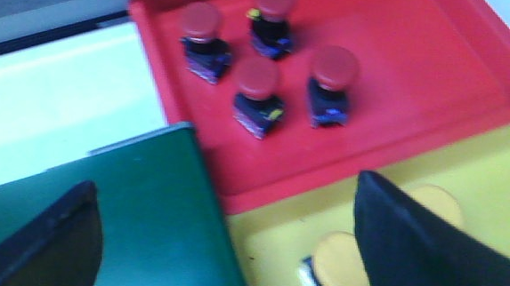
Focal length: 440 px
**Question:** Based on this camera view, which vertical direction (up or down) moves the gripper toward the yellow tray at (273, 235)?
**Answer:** down

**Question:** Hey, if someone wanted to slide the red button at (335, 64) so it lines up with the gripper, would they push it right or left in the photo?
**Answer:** left

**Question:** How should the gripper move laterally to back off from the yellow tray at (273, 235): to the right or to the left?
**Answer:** left

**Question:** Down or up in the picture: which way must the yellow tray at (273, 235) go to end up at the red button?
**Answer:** up

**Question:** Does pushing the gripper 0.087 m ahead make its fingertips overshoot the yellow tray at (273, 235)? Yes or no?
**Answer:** no

